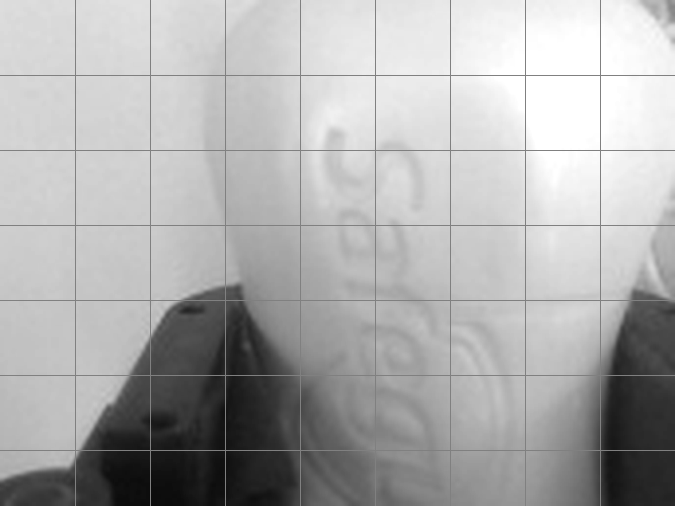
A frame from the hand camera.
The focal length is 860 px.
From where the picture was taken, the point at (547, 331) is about 8 centimetres away.
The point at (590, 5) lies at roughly 8 centimetres from the camera.
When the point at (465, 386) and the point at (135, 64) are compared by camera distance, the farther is the point at (135, 64).
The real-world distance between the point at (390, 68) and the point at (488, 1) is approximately 1 centimetre.
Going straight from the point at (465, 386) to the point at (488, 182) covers 2 centimetres.
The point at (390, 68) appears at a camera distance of 8 centimetres.
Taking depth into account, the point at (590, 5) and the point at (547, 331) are 3 centimetres apart.
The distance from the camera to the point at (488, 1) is 8 centimetres.
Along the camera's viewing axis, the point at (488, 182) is 8 centimetres out.
